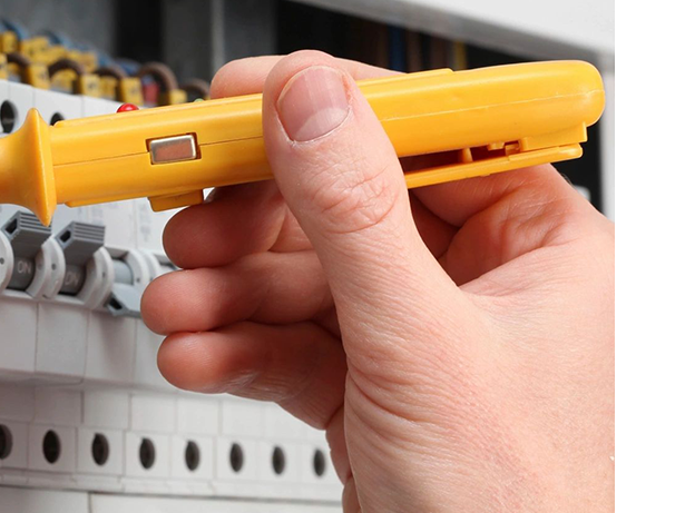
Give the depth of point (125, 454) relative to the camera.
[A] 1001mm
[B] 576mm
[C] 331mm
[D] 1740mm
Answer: [B] 576mm
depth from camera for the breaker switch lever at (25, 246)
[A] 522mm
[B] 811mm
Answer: [A] 522mm
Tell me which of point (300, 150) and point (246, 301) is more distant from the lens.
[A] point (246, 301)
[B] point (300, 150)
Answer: [A] point (246, 301)
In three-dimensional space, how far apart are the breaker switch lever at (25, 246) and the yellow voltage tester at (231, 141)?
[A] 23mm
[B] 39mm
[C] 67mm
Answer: [C] 67mm
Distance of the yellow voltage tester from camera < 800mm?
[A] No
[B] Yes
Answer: [B] Yes
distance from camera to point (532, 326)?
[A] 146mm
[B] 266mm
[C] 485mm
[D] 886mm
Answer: [C] 485mm
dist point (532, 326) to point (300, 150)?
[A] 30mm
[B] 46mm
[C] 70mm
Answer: [C] 70mm
